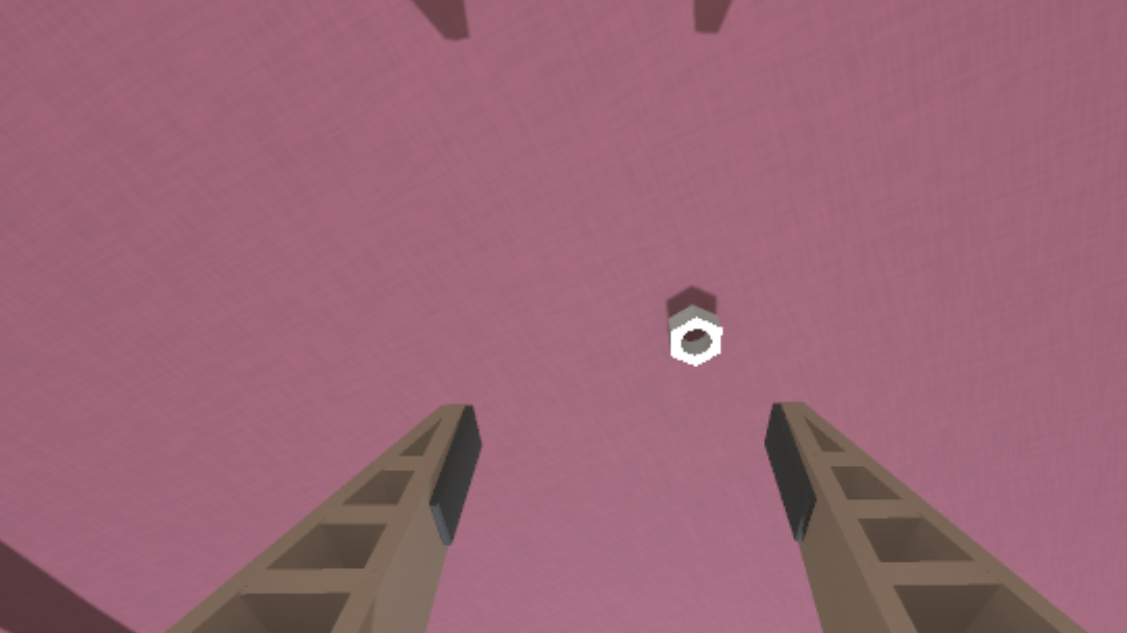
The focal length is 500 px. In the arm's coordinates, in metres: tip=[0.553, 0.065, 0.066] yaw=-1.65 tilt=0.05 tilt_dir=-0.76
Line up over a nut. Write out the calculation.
Nut: pixel (700, 344)
Where the gripper would land: (615, 257)
Gap right in the picture ≈ 0.033 m
Gap up in the picture ≈ -0.038 m
Picture right, in the arm's axes = (cos(yaw), sin(yaw)) = (cos(-1.65), sin(-1.65)) = (-0.079, -0.997)
Picture up, in the arm's axes = (-sin(yaw), cos(yaw)) = (0.997, -0.079)
Move = gap right * picture right + gap up * picture up = 0.033 * (-0.079, -0.997) + (-0.038) * (0.997, -0.079) = (-0.040, -0.030) m
Target = tip + move = (0.553, 0.065) + (-0.040, -0.030) = (0.513, 0.035) m
Length of the move = sqrt((-0.040)^2 + (-0.030)^2) = 0.050 m
Lined up before the move (within 0.02 m)? 0.050 >= 0.02, so no
